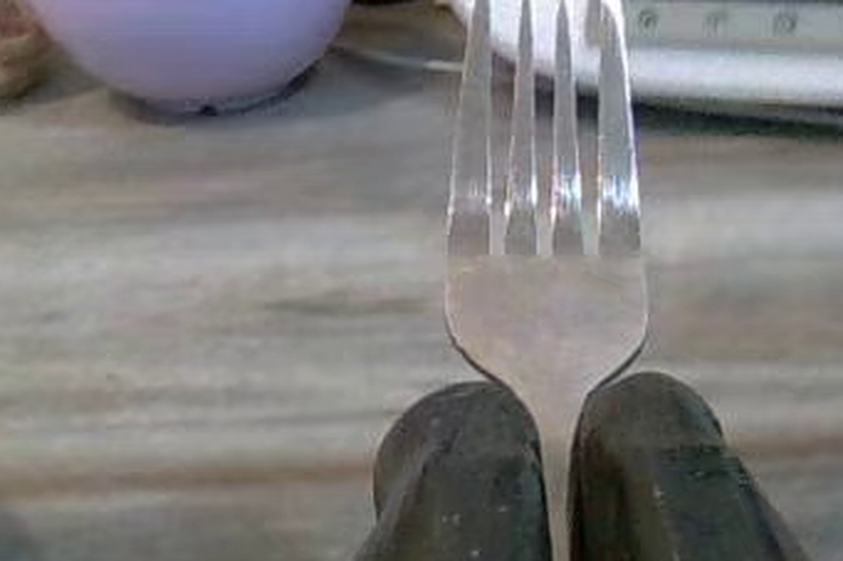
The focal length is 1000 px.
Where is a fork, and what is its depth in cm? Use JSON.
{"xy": [547, 307], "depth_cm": 11.7}
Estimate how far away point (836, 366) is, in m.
0.263
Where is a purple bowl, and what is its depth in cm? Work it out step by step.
Position in the image: (196, 40)
Endpoints: (62, 46), (342, 19)
Span in pixels = sqrt((342 - 62)**2 + (46 - 19)**2) = 281 px
Real span ~ 11.3 cm
Depth = focal length * real span / span in pixels = 1000 * 11.3 / 281 = 40.2 cm
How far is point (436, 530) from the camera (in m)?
0.070
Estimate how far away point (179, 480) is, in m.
0.232
